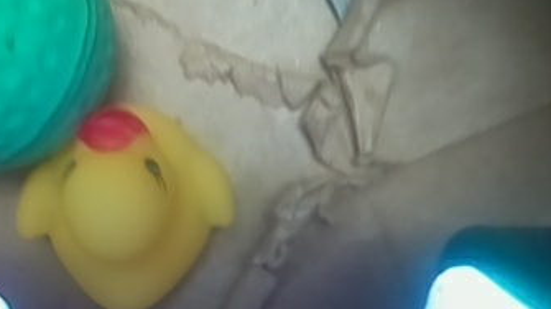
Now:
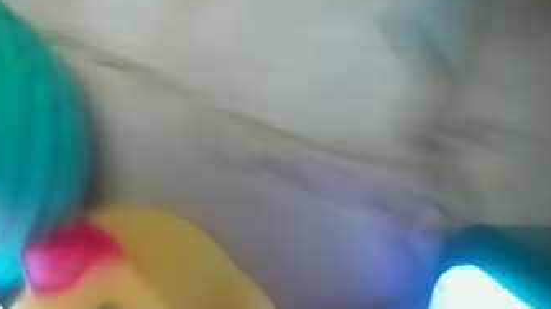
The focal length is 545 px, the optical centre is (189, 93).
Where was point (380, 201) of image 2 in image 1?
[305, 109]
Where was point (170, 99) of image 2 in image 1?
[162, 30]
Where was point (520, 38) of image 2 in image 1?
[412, 2]
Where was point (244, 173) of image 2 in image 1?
[211, 85]
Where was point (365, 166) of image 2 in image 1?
[297, 85]
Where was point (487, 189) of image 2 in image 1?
[380, 105]
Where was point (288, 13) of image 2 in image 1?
out of view
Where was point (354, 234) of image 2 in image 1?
[286, 131]
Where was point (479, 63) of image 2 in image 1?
[381, 17]
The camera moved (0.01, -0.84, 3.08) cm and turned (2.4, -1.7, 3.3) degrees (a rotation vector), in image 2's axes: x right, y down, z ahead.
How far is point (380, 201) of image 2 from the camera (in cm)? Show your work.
Same point in image 1: (305, 109)
Lens distortion: small
With the camera's turn undone = (305, 109) rotated by (-2.4, 1.7, -3.3) degrees = (324, 125)
Parallax in y = 125 - 201 = -76 px
Pixels from centre = 125 - 93 = 32 px
Depth = (focal length * move down - pixels from centre * move ahead) / parallax = (545 * (-0.84) - 32 * 3.08) / (-76) = (-457.8 - 98.56) / (-76) = -556.36 / (-76) = 7.3 cm
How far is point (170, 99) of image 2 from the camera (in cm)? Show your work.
Same point in image 1: (162, 30)
Lens distortion: small
With the camera's turn undone = (162, 30) rotated by (-2.4, 1.7, -3.3) degrees = (175, 54)
Parallax in y = 54 - 99 = -45 px
Pixels from centre = 54 - 93 = -39 px
Depth = (focal length * move down - pixels from centre * move ahead) / parallax = (545 * (-0.84) - (-39) * 3.08) / (-45) = (-457.8 - (-120.12)) / (-45) = -337.68 / (-45) = 7.5 cm
